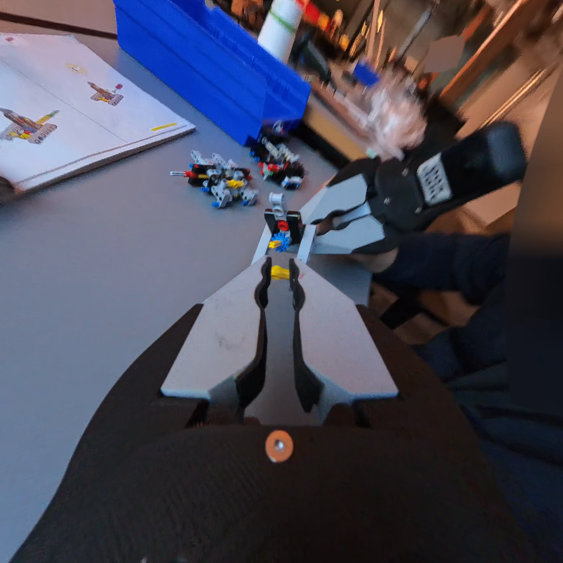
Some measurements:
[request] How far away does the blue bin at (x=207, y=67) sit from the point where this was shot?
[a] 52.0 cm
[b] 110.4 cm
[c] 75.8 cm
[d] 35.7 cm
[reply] [d]
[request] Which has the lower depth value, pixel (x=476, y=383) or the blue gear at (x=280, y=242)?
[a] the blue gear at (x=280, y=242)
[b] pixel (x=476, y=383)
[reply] [a]
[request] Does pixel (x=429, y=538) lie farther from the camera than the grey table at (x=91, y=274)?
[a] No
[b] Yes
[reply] [a]
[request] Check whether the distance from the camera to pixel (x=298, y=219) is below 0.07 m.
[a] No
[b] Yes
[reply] [a]
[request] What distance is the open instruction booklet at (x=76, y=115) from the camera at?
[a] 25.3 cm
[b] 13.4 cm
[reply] [a]
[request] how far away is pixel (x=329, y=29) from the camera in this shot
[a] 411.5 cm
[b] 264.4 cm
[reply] [a]
